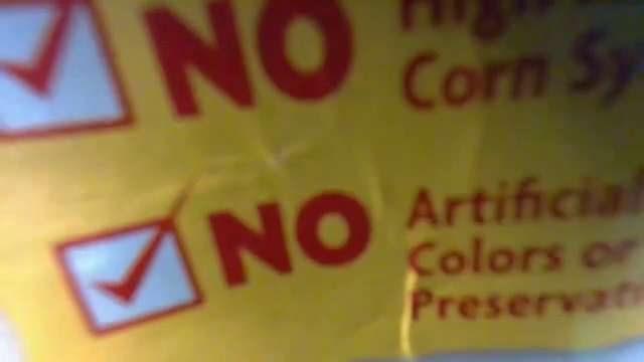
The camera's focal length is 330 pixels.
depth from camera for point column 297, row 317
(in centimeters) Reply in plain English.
The distance between the lens and point column 297, row 317 is 4.8 cm.
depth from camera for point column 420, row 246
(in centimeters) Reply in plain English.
The distance between the lens and point column 420, row 246 is 4.8 cm.
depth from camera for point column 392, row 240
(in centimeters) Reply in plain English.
The distance between the lens and point column 392, row 240 is 4.7 cm.
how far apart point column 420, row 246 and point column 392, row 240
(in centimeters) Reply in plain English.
The 3D distance between point column 420, row 246 and point column 392, row 240 comes to 0.4 cm.
